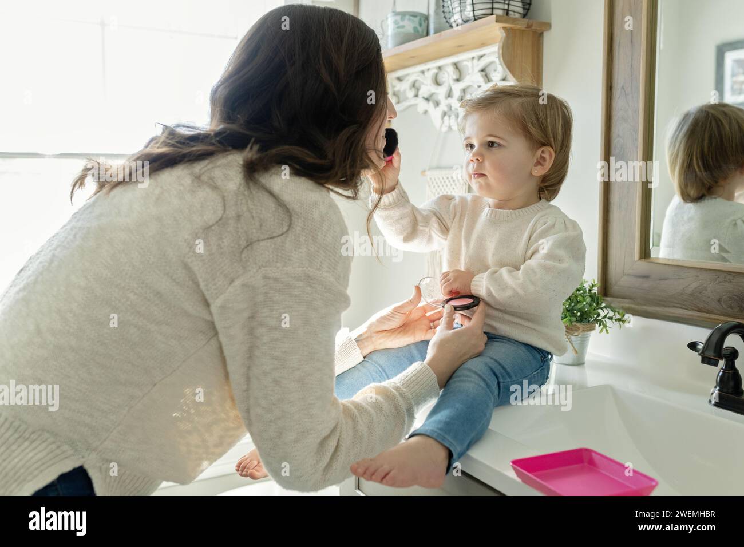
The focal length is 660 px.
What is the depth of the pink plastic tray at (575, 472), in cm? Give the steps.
Endpoints: (517, 476), (654, 478)
Real size ~ 18.0 cm
Size in pixels = sqrt((654 - 517)**2 + (478 - 476)**2) = 137 px
Depth = focal length * real size / size in pixels = 660 * 18.0 / 137 = 86.7 cm
